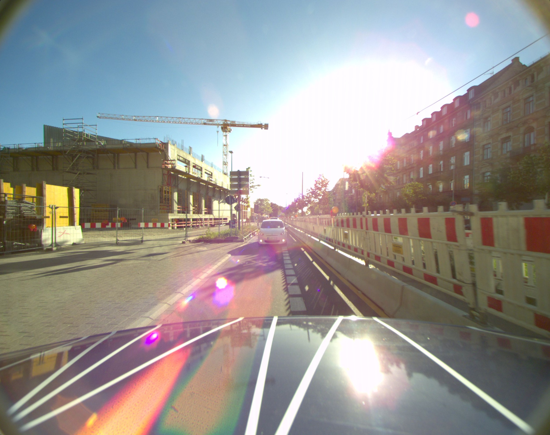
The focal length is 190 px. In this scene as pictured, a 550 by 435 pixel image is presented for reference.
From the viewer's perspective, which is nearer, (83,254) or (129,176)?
(83,254)

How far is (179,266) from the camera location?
266 inches

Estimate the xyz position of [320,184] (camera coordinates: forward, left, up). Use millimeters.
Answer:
(20814, -4793, 3777)

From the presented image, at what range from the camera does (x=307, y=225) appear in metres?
10.9

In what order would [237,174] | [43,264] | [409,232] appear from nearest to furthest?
[409,232] < [43,264] < [237,174]

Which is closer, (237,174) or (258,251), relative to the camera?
(258,251)

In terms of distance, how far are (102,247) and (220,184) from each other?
32.9 metres

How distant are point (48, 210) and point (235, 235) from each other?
9247mm

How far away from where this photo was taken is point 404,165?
4494 centimetres

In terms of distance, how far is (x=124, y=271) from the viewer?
598 centimetres

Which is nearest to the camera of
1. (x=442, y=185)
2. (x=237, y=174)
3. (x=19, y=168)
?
(x=237, y=174)

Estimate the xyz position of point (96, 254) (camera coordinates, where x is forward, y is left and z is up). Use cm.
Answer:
(857, 799, -154)

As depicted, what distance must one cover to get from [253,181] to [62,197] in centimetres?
1811

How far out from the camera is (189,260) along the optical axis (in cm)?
769

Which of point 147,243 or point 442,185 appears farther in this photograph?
point 442,185

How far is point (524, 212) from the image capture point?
2309 centimetres

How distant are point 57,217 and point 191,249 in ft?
21.6

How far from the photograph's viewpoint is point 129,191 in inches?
1004

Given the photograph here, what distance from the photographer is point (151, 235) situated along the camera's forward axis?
1721 centimetres

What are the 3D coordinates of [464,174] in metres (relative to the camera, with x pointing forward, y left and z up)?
(30.20, -29.49, 7.11)

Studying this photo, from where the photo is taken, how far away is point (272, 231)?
10861 mm

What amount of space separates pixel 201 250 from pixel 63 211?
7.35 meters

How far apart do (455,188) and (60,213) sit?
46.1m
